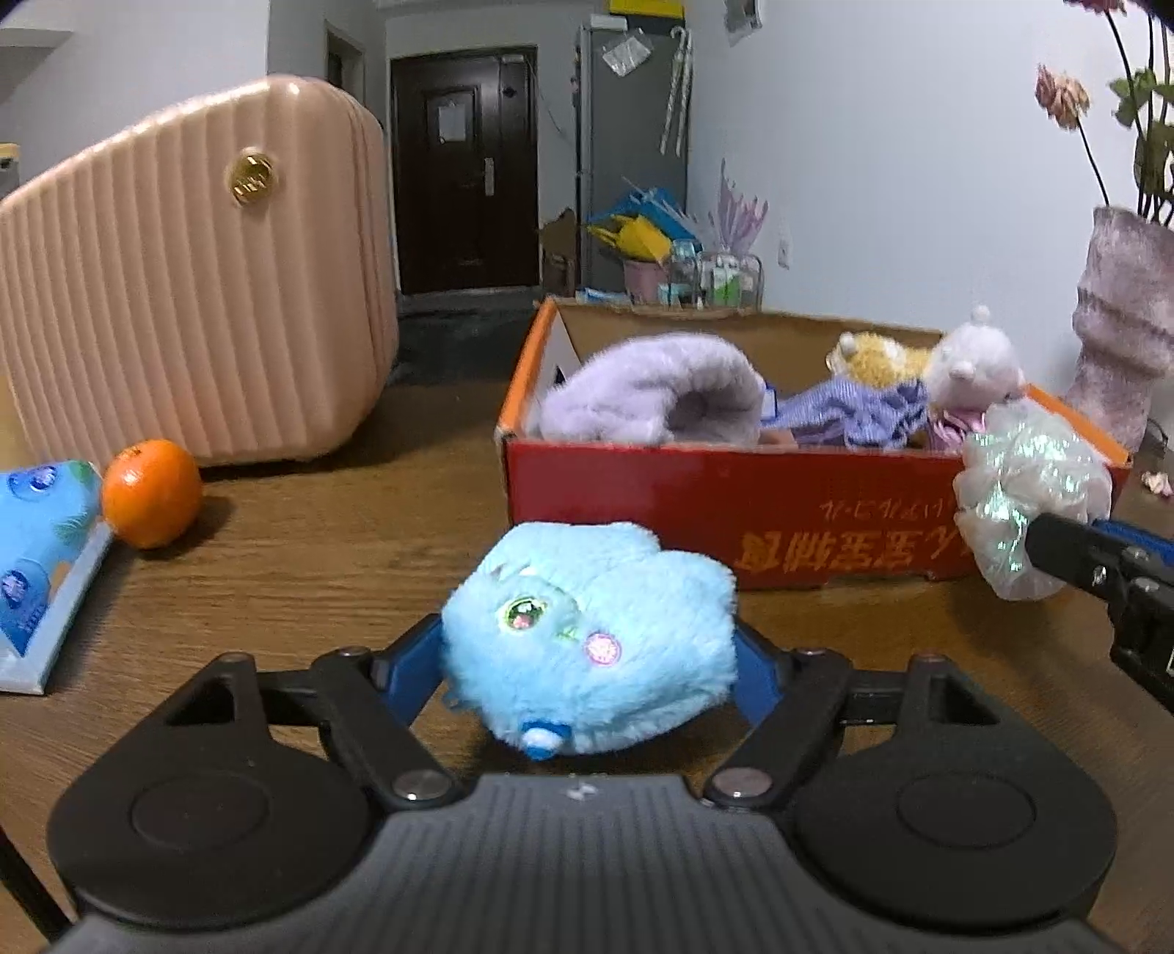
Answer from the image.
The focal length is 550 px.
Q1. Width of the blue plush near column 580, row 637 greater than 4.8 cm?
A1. yes

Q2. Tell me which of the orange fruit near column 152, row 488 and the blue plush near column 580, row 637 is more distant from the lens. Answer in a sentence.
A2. The orange fruit, it's more distant.

